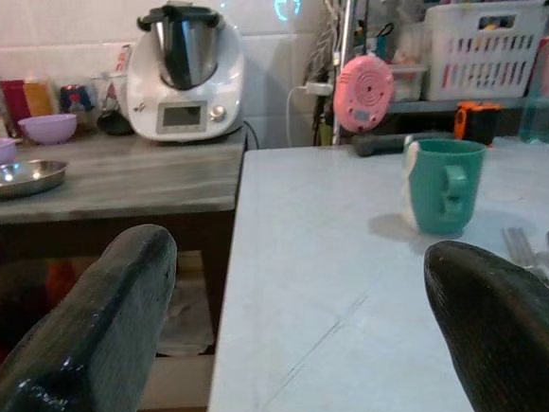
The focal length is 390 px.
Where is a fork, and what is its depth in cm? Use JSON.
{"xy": [522, 253], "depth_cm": 35.8}
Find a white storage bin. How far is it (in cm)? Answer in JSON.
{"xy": [408, 76], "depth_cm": 85.5}
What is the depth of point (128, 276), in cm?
7.3
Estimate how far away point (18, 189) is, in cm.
61.4
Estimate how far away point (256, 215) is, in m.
0.515
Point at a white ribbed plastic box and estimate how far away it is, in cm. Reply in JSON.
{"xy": [484, 43], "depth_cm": 80.6}
